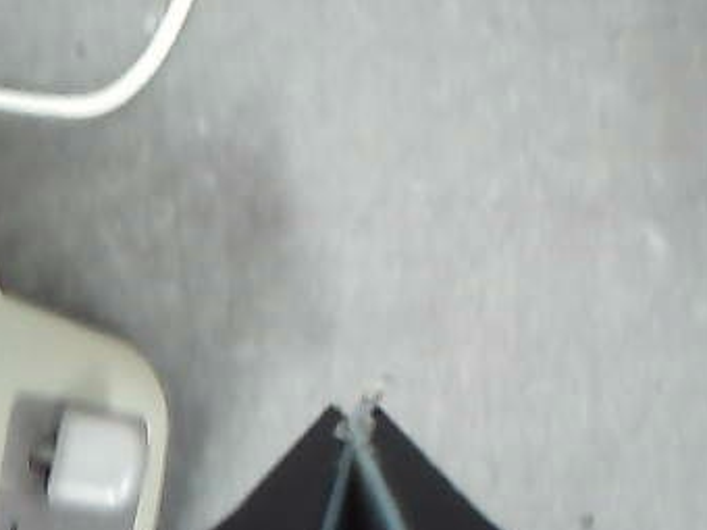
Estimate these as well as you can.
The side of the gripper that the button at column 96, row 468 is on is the left.
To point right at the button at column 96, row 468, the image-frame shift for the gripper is down.
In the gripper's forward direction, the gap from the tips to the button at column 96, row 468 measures 5.2 in.
